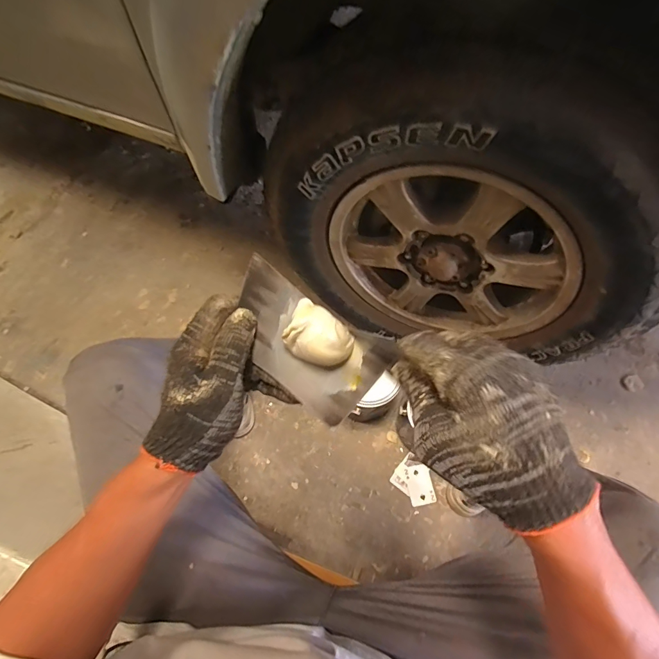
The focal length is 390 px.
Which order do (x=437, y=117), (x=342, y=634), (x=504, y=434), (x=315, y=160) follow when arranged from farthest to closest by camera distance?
(x=315, y=160), (x=437, y=117), (x=342, y=634), (x=504, y=434)

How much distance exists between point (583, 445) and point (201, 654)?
903 mm

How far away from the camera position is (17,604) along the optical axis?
271mm

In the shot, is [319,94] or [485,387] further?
[319,94]

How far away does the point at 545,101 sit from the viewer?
40.3 centimetres

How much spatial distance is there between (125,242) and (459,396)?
1120 mm

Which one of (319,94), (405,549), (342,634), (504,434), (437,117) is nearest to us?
(504,434)

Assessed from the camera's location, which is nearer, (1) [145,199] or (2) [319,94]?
(2) [319,94]

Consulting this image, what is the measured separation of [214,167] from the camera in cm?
66.1

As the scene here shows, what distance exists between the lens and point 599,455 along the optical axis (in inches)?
34.28

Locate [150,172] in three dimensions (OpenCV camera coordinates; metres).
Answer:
(-0.517, -0.449, 1.177)

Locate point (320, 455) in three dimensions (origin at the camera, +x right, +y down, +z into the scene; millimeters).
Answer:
(-19, 287, 851)

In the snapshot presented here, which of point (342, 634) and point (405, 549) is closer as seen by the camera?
point (342, 634)

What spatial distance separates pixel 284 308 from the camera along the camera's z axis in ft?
1.002

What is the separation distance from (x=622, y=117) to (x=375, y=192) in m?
0.314

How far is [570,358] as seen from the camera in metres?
0.729

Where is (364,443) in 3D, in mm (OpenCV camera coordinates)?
(83, 266, 879)

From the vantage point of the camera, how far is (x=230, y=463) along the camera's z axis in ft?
2.776

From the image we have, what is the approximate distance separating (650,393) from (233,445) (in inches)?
40.00

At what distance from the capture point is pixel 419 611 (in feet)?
1.283

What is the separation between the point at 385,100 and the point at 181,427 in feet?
1.376

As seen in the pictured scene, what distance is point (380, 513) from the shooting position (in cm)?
80.7

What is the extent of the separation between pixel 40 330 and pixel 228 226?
537 millimetres
